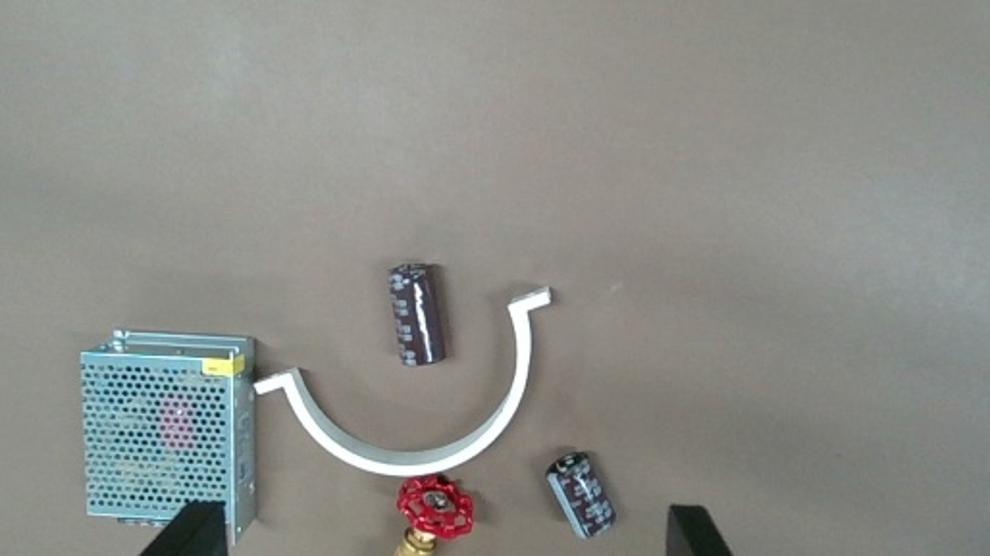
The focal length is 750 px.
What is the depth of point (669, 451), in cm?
49.5
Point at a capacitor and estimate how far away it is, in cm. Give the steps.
Location: (574, 481)
Edges: (562, 456), (600, 532)
Size in pixels = sqrt((600 - 562)^2 + (532 - 456)^2) = 85 px
Real size: about 5.3 cm
Depth = focal length * real size / size in pixels = 750 * 5.3 / 85 = 46.8 cm
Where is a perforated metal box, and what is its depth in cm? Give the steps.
Location: (168, 399)
Edges: (85, 436), (253, 436)
Size in pixels = 253 - 85 = 168 px
Real size: about 10.3 cm
Depth = focal length * real size / size in pixels = 750 * 10.3 / 168 = 46.0 cm
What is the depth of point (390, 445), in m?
0.505
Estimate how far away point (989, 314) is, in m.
0.473
